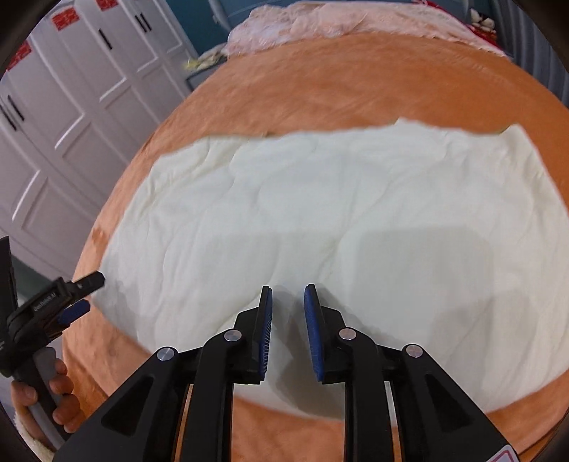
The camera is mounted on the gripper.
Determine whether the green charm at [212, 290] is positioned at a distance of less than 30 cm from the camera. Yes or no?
No green charm in this image.
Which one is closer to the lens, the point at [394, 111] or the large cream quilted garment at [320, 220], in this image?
large cream quilted garment at [320, 220]
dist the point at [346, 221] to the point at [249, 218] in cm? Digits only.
7.7
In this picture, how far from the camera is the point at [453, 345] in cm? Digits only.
9.1
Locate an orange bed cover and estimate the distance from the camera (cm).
[320, 89], 37.7 cm
